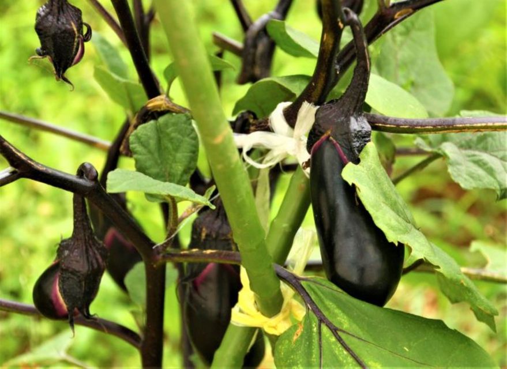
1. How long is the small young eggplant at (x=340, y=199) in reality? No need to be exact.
6 inches
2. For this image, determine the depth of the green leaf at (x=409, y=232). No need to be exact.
23 inches
